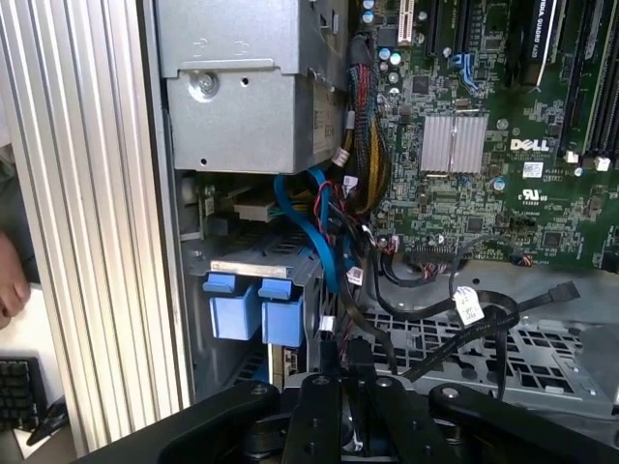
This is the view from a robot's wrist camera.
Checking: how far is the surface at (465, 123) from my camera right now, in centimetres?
27.8 centimetres
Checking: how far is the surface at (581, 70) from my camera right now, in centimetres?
25.1 centimetres
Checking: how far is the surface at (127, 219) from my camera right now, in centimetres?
40.3 centimetres
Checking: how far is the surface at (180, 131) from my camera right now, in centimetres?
18.4 centimetres
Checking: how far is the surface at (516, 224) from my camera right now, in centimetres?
29.6 centimetres
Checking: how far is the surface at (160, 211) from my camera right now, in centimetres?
19.4 centimetres
